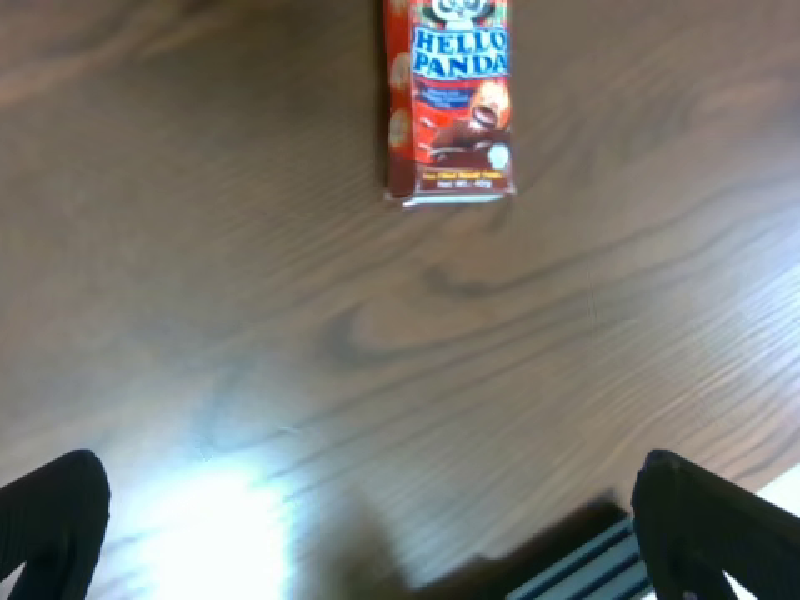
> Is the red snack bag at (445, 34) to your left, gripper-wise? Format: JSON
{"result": false}
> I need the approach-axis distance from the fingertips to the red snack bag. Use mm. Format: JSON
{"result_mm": 253}
